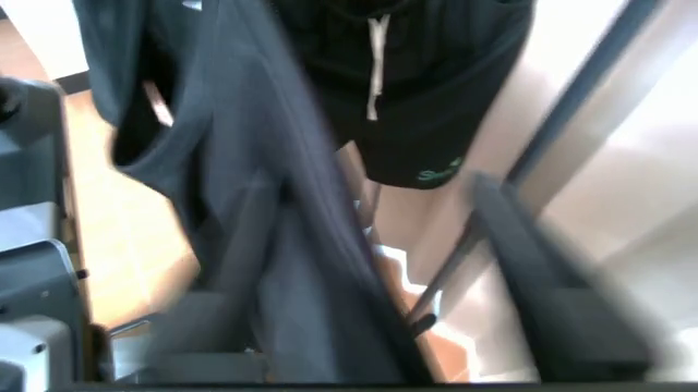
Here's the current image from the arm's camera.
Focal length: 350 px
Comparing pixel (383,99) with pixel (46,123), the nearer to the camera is pixel (46,123).
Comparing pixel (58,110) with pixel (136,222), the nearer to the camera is pixel (58,110).
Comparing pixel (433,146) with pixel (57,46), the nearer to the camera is pixel (433,146).
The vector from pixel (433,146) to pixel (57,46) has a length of 154.6 centimeters.
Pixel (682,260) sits 47.9 centimeters from the camera.
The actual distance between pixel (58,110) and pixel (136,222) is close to 87.9 centimeters.
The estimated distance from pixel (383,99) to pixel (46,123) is 47.0 centimeters.
